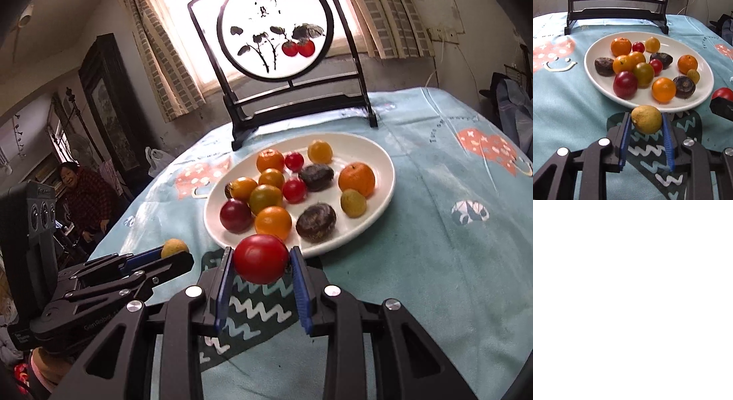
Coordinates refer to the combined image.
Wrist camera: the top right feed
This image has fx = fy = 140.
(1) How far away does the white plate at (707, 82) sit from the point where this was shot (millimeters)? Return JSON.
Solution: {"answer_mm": 241}
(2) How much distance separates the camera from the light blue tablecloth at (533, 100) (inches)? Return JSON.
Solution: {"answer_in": 7.6}
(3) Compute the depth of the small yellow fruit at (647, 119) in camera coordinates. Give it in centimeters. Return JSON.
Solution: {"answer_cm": 11.1}
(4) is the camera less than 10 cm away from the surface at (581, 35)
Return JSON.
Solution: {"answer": false}
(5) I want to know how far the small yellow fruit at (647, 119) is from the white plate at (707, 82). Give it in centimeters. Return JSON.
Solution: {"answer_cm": 19.1}
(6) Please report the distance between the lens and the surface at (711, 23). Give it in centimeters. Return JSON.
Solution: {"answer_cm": 103.1}
